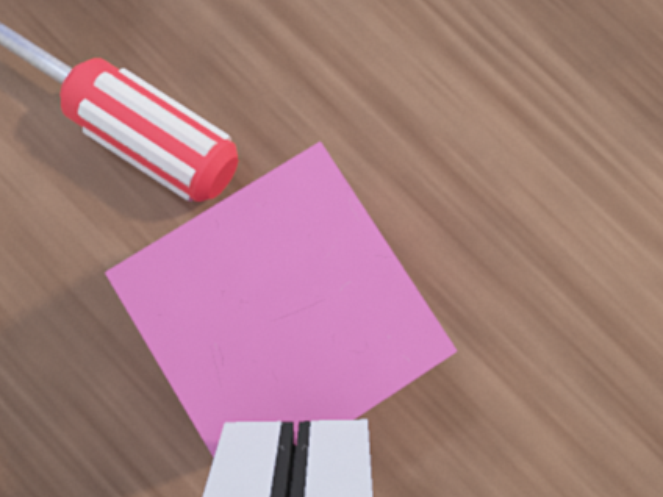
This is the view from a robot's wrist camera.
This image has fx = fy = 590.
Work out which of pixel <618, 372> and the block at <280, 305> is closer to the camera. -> That would be the block at <280, 305>.
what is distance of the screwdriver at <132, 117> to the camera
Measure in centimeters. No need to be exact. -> About 17 cm.
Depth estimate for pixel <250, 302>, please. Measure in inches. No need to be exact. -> Roughly 5 in.
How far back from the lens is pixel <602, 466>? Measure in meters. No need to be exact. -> Pixel <602, 466> sits about 0.18 m away.
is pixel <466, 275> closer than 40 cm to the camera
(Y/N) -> Y
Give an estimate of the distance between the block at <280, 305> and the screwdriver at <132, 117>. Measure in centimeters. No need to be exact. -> About 8 cm, straight-line.
